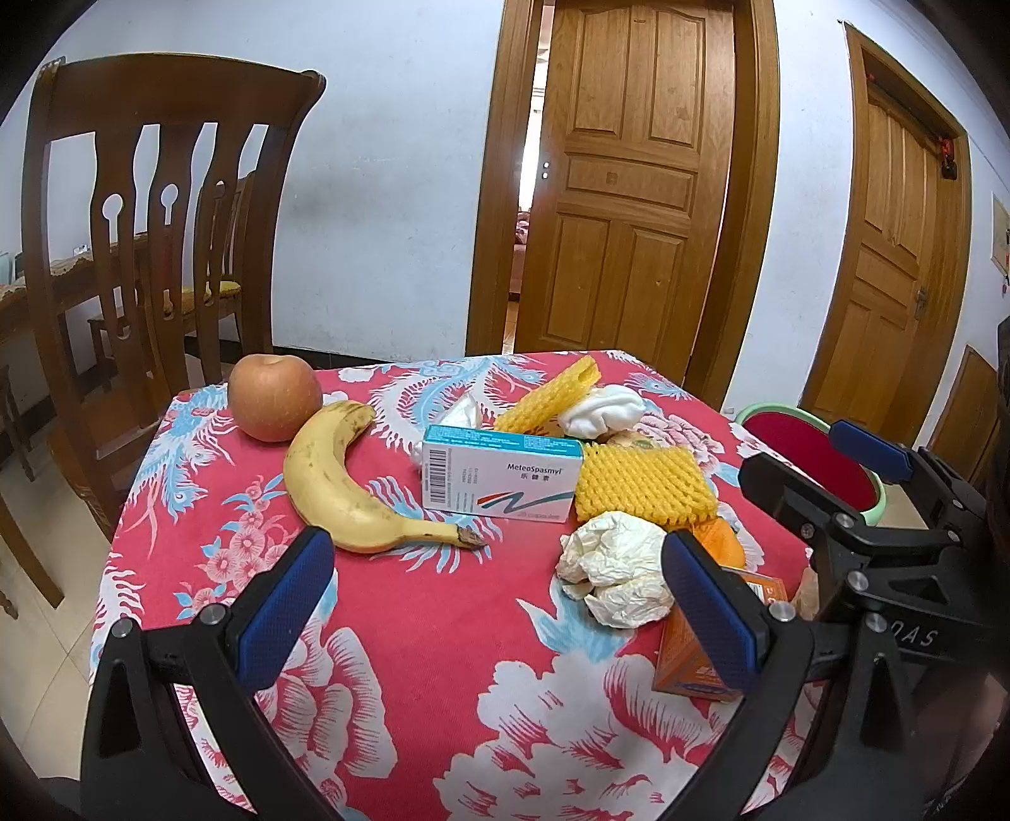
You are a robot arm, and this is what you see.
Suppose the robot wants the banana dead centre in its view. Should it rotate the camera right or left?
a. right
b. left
b
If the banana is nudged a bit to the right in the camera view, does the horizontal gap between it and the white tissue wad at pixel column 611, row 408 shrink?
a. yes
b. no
a
